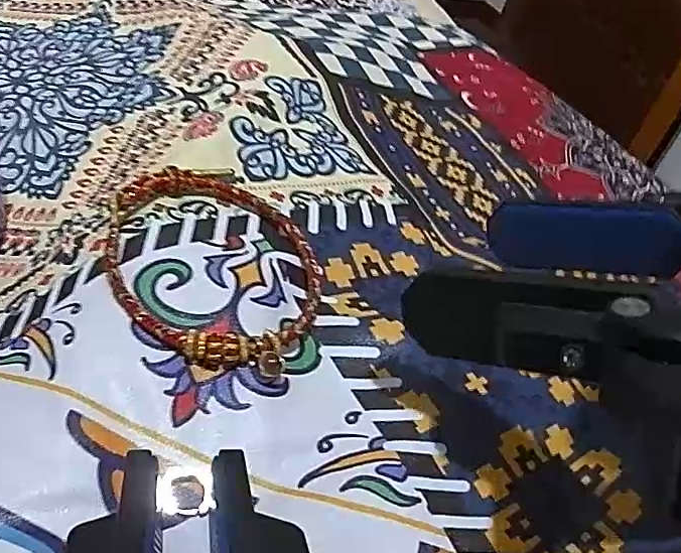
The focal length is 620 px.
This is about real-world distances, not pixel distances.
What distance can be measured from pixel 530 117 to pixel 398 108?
0.088m

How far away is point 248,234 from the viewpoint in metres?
0.167

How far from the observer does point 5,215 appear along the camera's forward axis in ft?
0.599

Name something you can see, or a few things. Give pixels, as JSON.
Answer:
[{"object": "small shiny ring", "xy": [183, 491]}, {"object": "red-and-gold braided bracelet", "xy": [234, 355]}]

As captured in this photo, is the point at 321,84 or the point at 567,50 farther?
the point at 567,50

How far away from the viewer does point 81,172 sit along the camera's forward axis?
0.193 metres

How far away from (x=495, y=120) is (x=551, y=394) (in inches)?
7.11

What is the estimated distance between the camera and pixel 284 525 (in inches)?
3.74

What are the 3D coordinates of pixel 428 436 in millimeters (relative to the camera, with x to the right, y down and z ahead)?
(21, 36, 138)

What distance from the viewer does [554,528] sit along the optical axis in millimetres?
126

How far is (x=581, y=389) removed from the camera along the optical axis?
0.521 feet

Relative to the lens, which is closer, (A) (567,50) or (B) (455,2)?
(A) (567,50)

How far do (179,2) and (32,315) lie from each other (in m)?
0.186

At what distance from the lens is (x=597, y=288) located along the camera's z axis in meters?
0.109

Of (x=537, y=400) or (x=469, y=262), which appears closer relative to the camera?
(x=537, y=400)

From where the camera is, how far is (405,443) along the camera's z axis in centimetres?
13.5

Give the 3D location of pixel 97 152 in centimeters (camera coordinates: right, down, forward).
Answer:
(-8.2, -4.4, 19.8)

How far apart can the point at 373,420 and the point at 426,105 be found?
188mm
